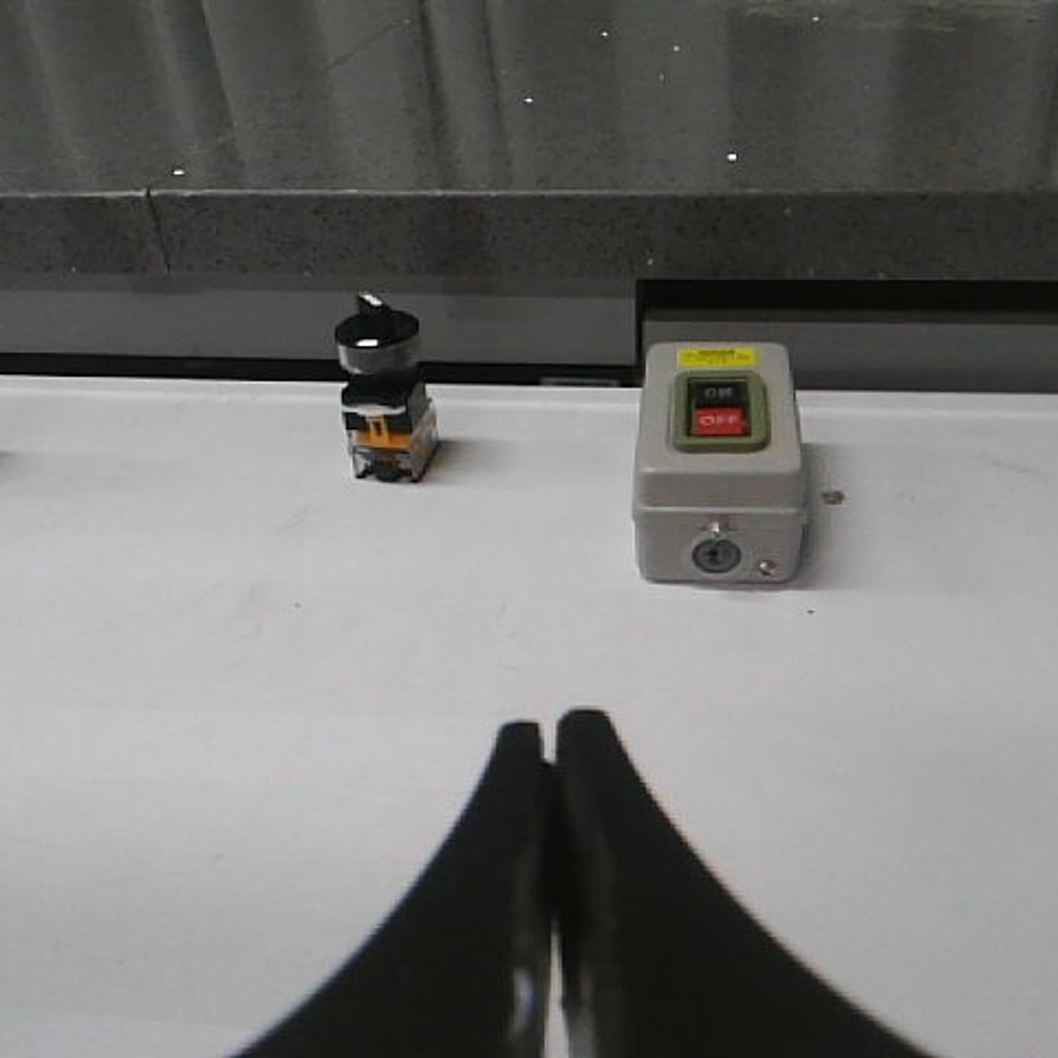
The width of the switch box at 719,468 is 5.6 cm.
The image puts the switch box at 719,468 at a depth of 36.2 cm.
